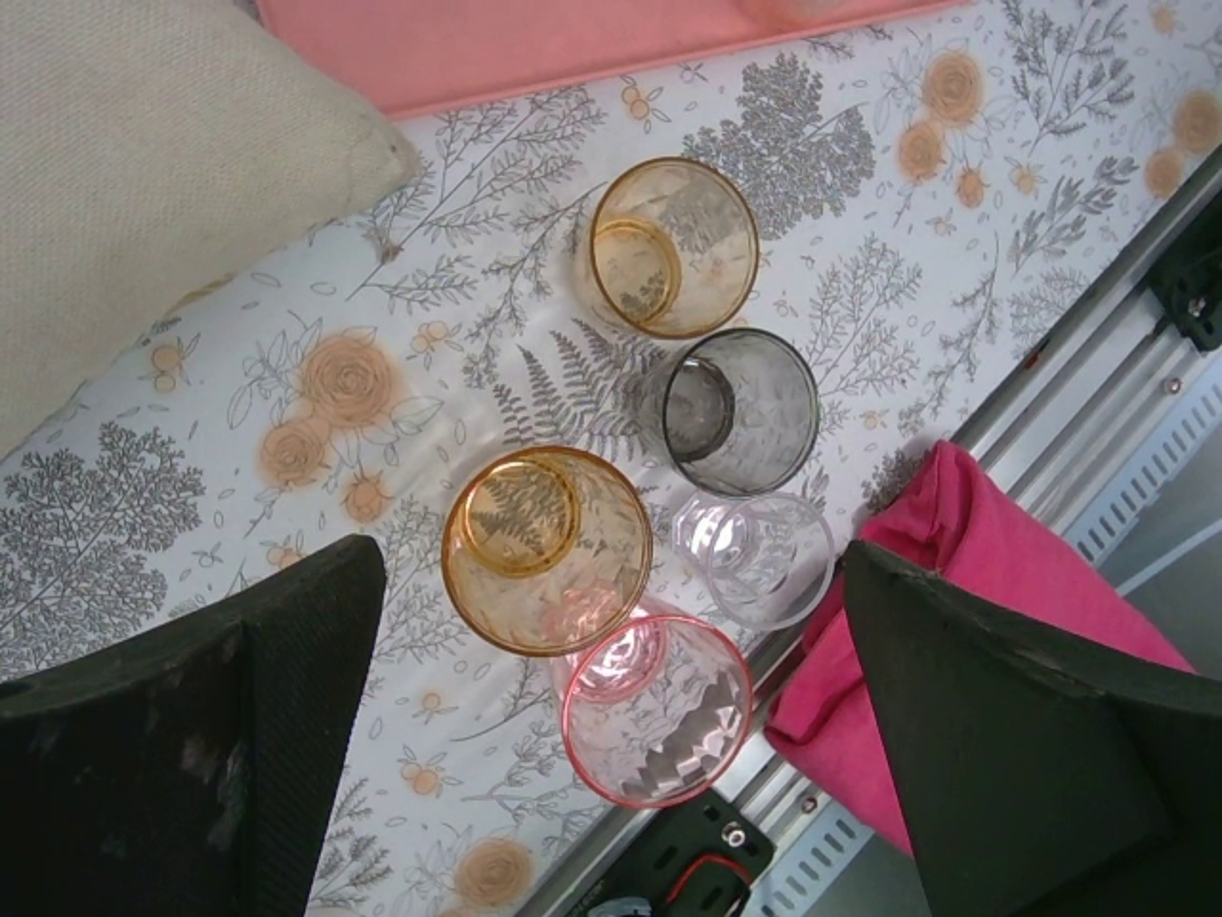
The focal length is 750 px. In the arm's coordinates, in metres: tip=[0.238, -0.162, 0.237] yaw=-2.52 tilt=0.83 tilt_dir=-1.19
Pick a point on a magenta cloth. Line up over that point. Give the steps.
Magenta cloth: pixel (951, 524)
Going straight down, the gripper lands at: (500, 464)
Error right in the image ≈ 0.233 m
Error up in the image ≈ -0.034 m
Image right, in the arm's axes = (cos(yaw), sin(yaw)) = (cos(-2.52), sin(-2.52)) = (-0.813, -0.582)
Image up, in the arm's axes = (-sin(yaw), cos(yaw)) = (0.582, -0.813)
Move = error right × image right + error up × image up = 0.233 × (-0.813, -0.582) + (-0.034) × (0.582, -0.813) = (-0.209, -0.108) m
New position = tip + move = (0.238, -0.162) + (-0.209, -0.108) = (0.029, -0.270) m
Length of the move = √((-0.209)² + (-0.108)²) = 0.235 m
Lined up before the move (within 0.02 m)? 0.235 ≥ 0.02, so no
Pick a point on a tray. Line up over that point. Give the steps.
Tray: pixel (413, 56)
Going straight down, the gripper lands at: (500, 464)
Error right in the image ≈ -0.039 m
Error up in the image ≈ 0.190 m
Image right, in the arm's axes = (cos(yaw), sin(yaw)) = (cos(-2.52), sin(-2.52)) = (-0.813, -0.582)
Image up, in the arm's axes = (-sin(yaw), cos(yaw)) = (0.582, -0.813)
Move = error right × image right + error up × image up = -0.039 × (-0.813, -0.582) + 0.190 × (0.582, -0.813) = (0.142, -0.132) m
New position = tip + move = (0.238, -0.162) + (0.142, -0.132) = (0.380, -0.294) m
Length of the move = √(0.142² + (-0.132)²) = 0.194 m
Lined up before the move (within 0.02 m)? 0.194 ≥ 0.02, so no
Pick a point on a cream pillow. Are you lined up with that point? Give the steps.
Cream pillow: pixel (176, 144)
Going straight down, the gripper lands at: (500, 464)
Error right in the image ≈ -0.109 m
Error up in the image ≈ 0.112 m
Image right, in the arm's axes = (cos(yaw), sin(yaw)) = (cos(-2.52), sin(-2.52)) = (-0.813, -0.582)
Image up, in the arm's axes = (-sin(yaw), cos(yaw)) = (0.582, -0.813)
Move = error right × image right + error up × image up = -0.109 × (-0.813, -0.582) + 0.112 × (0.582, -0.813) = (0.154, -0.028) m
New position = tip + move = (0.238, -0.162) + (0.154, -0.028) = (0.392, -0.190) m
Length of the move = √(0.154² + (-0.028)²) = 0.157 m
Lined up (within 0.02 m)? 0.157 ≥ 0.02, so no
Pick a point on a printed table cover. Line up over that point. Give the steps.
Printed table cover: pixel (944, 170)
Going straight down, the gripper lands at: (500, 464)
Error right in the image ≈ 0.252 m
Error up in the image ≈ 0.161 m
Image right, in the arm's axes = (cos(yaw), sin(yaw)) = (cos(-2.52), sin(-2.52)) = (-0.813, -0.582)
Image up, in the arm's axes = (-sin(yaw), cos(yaw)) = (0.582, -0.813)
Move = error right × image right + error up × image up = 0.252 × (-0.813, -0.582) + 0.161 × (0.582, -0.813) = (-0.111, -0.278) m
New position = tip + move = (0.238, -0.162) + (-0.111, -0.278) = (0.127, -0.440) m
Length of the move = √((-0.111)² + (-0.278)²) = 0.299 m
Lined up before the move (within 0.02 m)? 0.299 ≥ 0.02, so no
